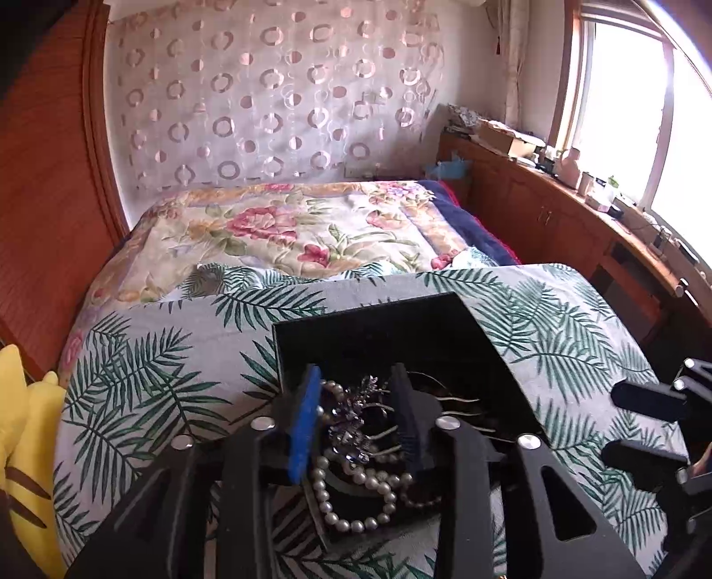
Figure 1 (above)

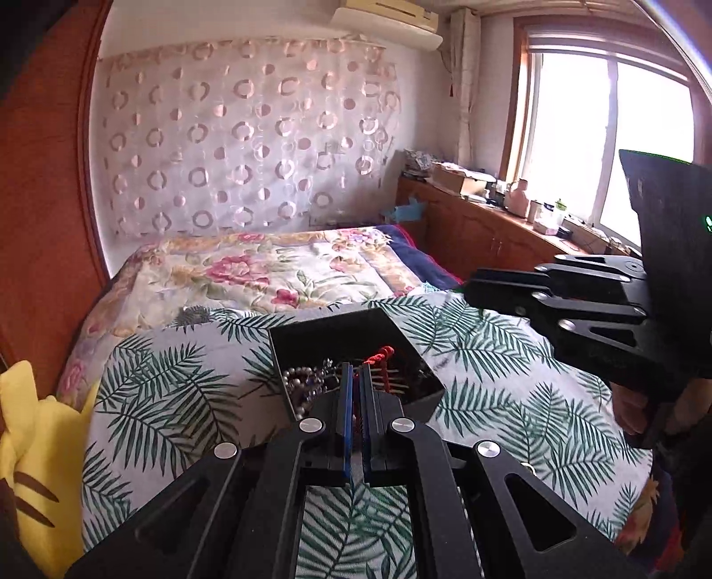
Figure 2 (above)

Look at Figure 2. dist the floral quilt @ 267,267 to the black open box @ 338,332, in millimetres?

approx 862 mm

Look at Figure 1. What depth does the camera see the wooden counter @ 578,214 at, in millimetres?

Close to 923 mm.

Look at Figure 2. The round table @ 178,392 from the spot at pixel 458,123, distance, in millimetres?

Just about 2339 mm.

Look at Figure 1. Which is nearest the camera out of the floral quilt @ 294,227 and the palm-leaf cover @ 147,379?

The palm-leaf cover, I think.

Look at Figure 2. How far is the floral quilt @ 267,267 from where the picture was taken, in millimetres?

About 1066 mm from the camera.

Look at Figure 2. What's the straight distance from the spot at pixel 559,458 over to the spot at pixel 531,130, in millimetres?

Looks like 2157 mm.

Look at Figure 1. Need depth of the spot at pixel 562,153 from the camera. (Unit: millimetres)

It's about 1075 mm away.

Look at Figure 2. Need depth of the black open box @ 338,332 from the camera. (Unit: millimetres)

Looks like 293 mm.

